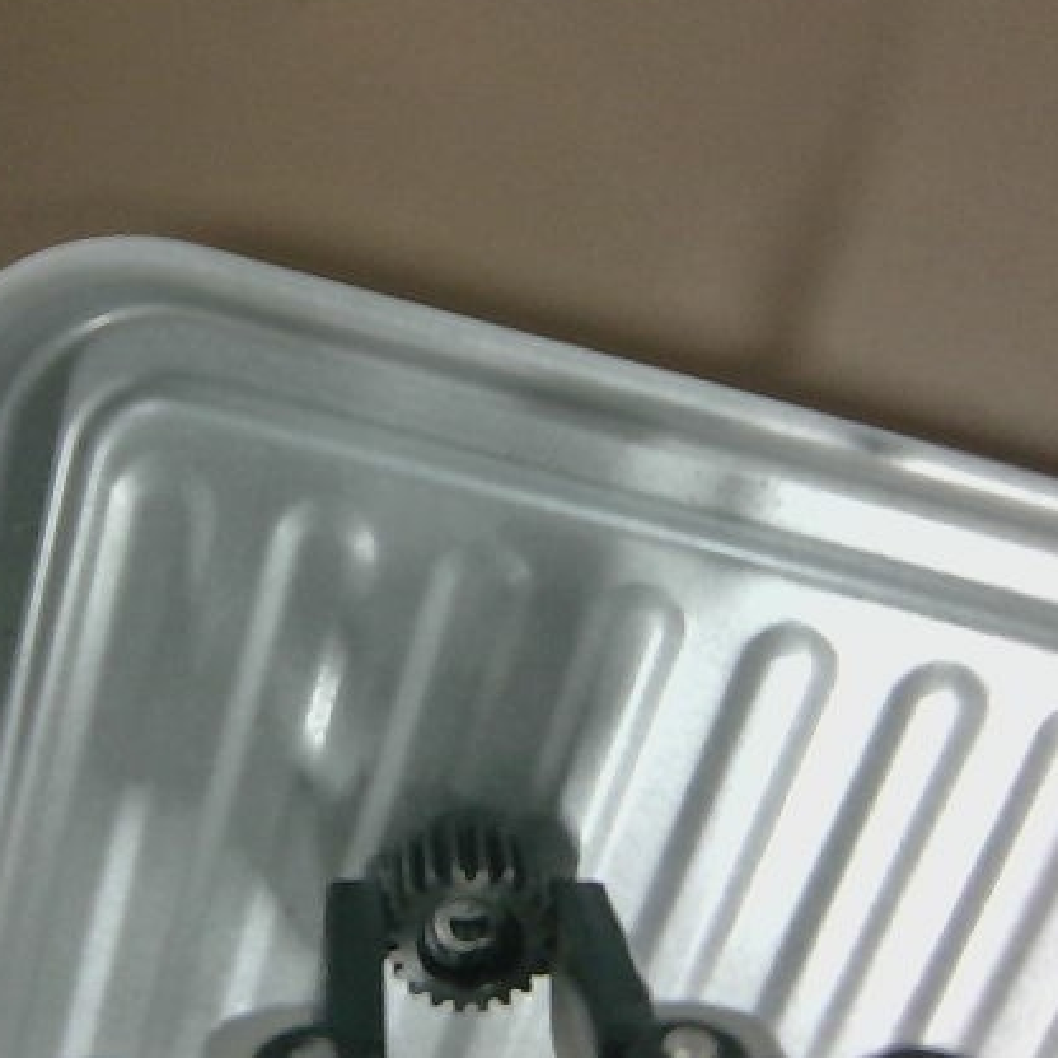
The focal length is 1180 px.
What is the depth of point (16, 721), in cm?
15.0
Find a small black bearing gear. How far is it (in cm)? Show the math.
Position in the image: (466, 886)
Edges: (447, 815), (491, 1001)
Size in the image = sqrt((491 - 447)^2 + (1001 - 815)^2) = 191 px
True size: about 2.2 cm
Distance = focal length * true size / size in the image = 1180 * 2.2 / 191 = 13.6 cm
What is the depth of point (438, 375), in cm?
13.8
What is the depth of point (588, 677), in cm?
14.9
